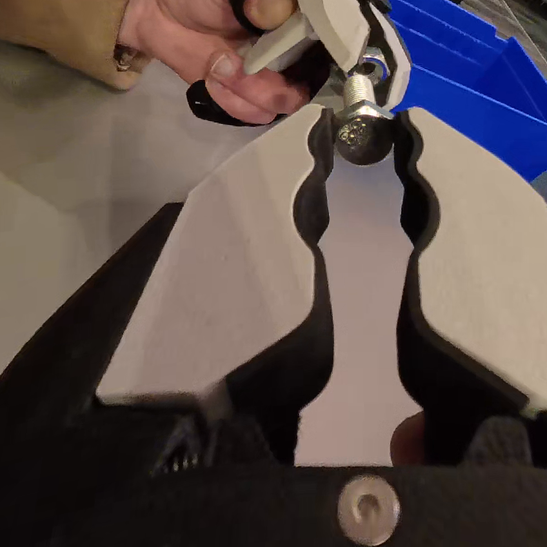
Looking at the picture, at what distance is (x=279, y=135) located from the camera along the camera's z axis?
0.367 ft

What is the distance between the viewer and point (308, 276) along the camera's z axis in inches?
3.26

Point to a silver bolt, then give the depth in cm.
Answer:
(361,133), 13.0 cm

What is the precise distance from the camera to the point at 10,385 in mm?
77

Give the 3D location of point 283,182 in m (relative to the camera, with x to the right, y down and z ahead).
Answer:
(0.002, -0.019, 0.100)

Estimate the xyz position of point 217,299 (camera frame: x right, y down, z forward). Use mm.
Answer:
(-7, 2, 82)

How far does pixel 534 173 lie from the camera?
19.74 inches

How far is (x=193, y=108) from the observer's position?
0.304m

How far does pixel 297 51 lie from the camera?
0.842 ft

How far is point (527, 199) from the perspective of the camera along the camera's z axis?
8.9cm

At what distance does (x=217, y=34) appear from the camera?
27.9 centimetres
